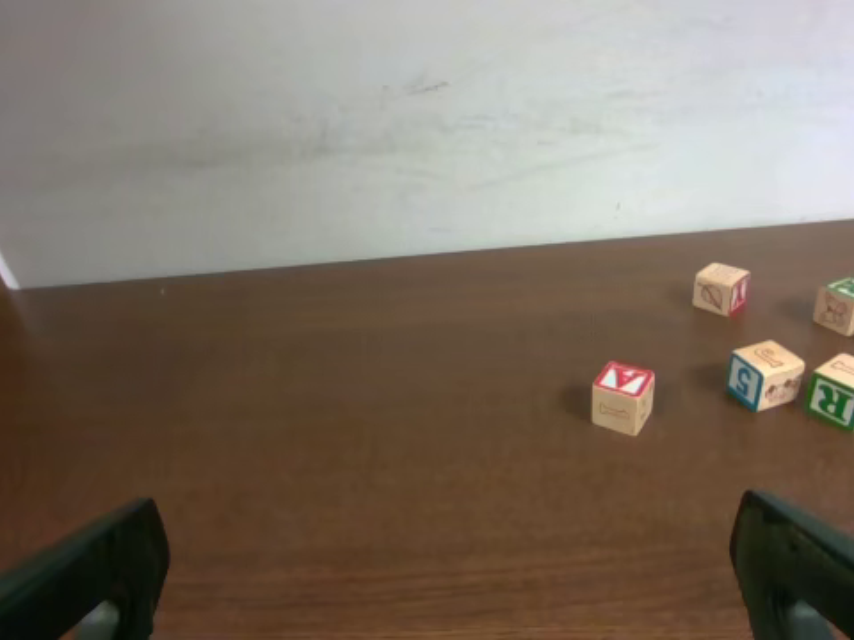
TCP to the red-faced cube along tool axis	219 millimeters
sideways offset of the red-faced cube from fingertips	103 millimeters right
